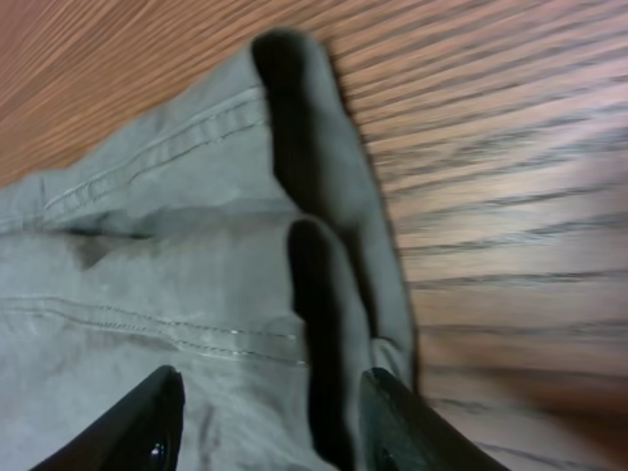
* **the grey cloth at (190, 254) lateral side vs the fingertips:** left
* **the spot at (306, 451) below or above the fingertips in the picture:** below
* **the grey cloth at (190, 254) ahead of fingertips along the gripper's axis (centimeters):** 5
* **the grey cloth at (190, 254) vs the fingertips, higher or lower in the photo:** higher
